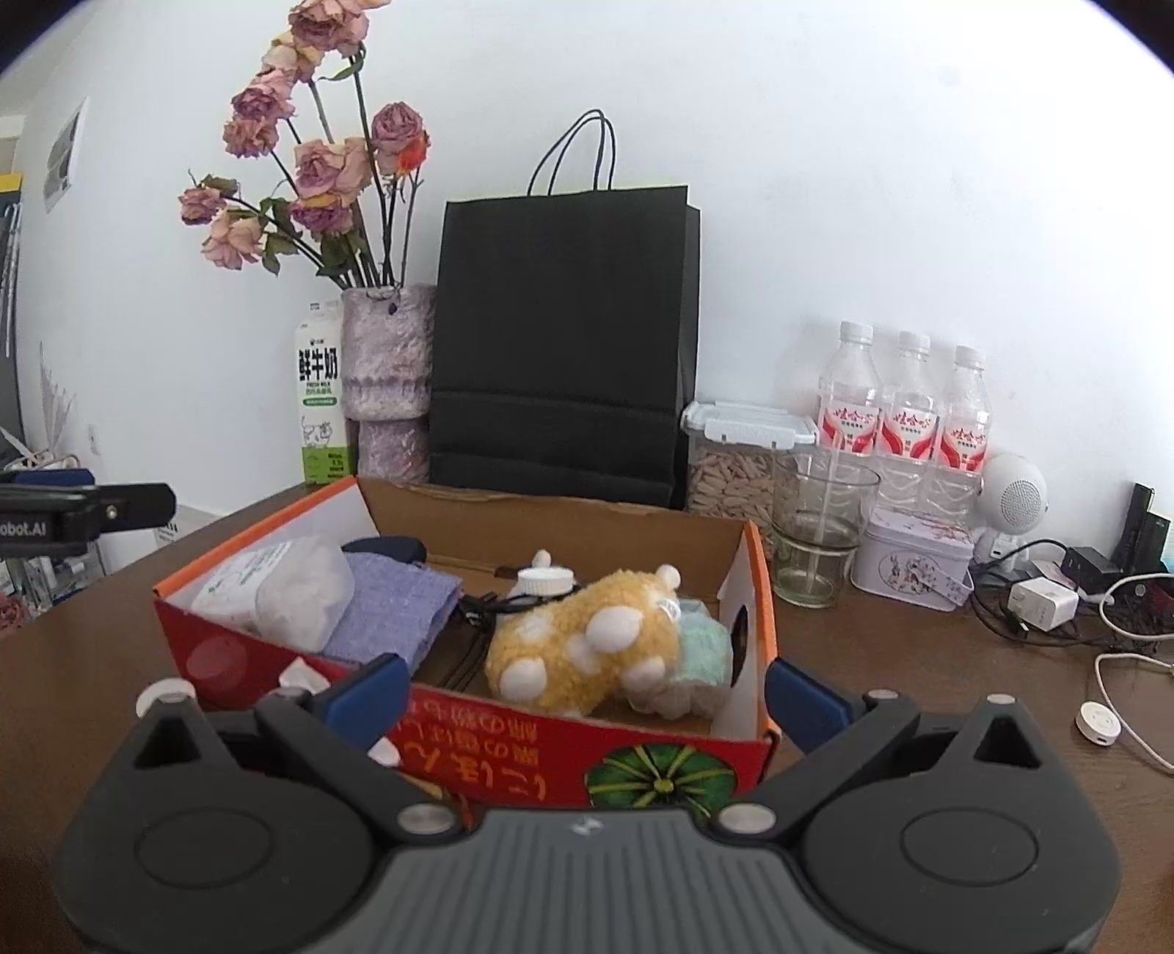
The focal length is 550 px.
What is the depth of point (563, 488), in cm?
52.0
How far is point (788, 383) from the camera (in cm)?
52.6
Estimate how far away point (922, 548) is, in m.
0.399
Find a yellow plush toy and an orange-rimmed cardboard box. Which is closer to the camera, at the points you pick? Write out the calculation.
Yellow plush toy: pixel (560, 657), depth ~ 24.8 cm
Orange-rimmed cardboard box: pixel (495, 753), depth ~ 20.5 cm
Depths: 20.5 < 24.8
Closer to the camera: orange-rimmed cardboard box
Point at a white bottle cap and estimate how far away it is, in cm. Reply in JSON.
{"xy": [850, 332], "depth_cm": 44.7}
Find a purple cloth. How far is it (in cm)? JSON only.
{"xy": [401, 607], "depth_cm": 28.6}
